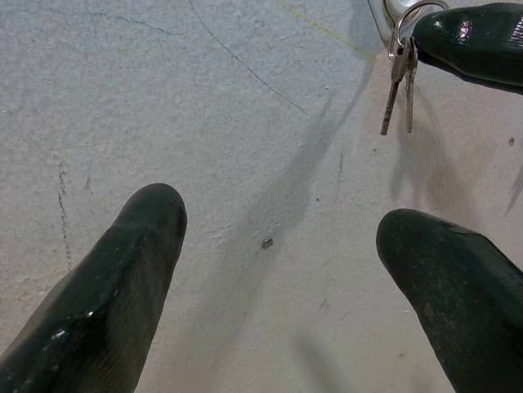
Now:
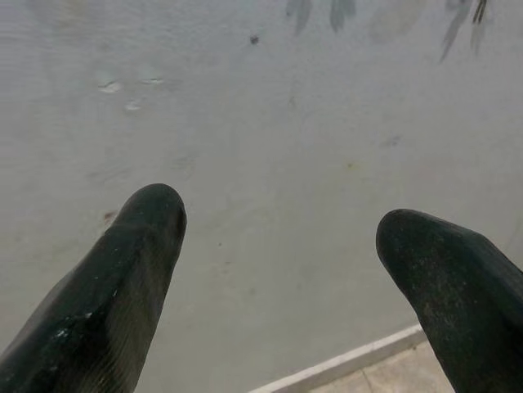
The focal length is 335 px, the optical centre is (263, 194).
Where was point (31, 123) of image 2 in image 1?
out of view
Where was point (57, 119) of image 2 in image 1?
out of view
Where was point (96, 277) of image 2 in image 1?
on the gripper
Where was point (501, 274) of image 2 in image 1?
on the gripper
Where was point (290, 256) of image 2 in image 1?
out of view
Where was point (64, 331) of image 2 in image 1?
on the gripper
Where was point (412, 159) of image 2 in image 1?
hidden
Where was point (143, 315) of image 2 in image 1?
on the gripper
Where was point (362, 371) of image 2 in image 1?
out of view
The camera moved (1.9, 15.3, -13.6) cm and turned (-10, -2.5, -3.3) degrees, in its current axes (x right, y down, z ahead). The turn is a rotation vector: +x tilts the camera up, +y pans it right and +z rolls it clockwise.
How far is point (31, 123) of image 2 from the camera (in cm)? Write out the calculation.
In image 1: out of view, so can't triangulate
Estimated depth ~ 30.7 cm
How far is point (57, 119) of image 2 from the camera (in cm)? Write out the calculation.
In image 1: out of view, so can't triangulate
Estimated depth ~ 31.3 cm
